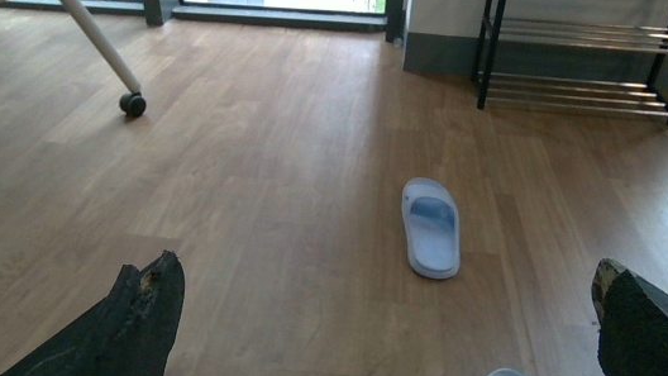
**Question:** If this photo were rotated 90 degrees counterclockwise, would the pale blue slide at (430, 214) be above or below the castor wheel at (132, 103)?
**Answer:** Above.

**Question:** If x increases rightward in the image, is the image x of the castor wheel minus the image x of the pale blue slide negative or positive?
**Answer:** Negative.

